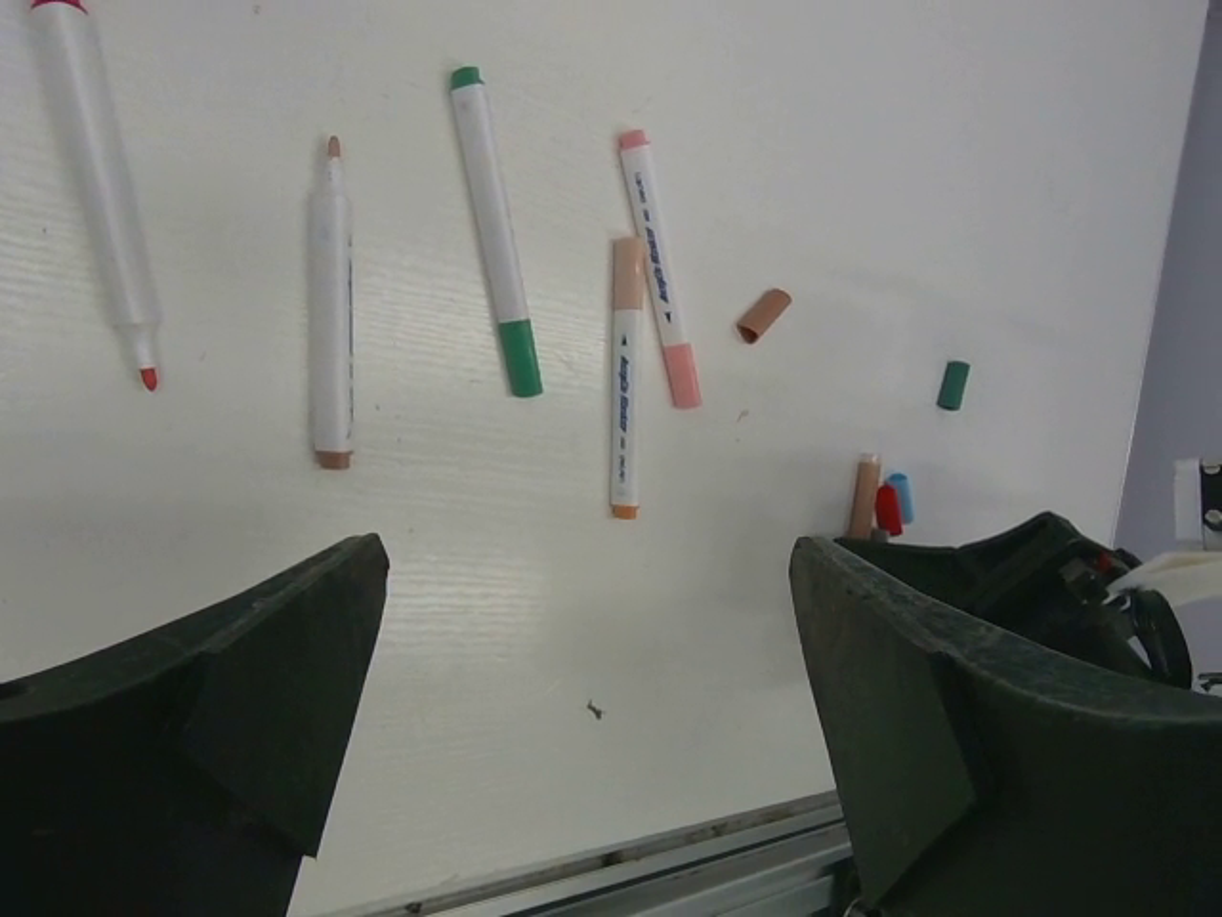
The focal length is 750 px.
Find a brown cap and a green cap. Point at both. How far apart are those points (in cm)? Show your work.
Brown cap: at (764, 316), depth ≈ 36.7 cm
Green cap: at (953, 383), depth ≈ 46.8 cm
Difference across the image ≈ 14.1 cm
Depth difference = 46.8 − 36.7 = 10.1 cm
Total distance = √(difference across the image² + depth difference²) = √(14.1² + 10.1²) = 17.3 cm
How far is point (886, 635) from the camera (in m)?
0.099
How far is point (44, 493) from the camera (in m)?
0.219
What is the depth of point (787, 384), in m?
0.391
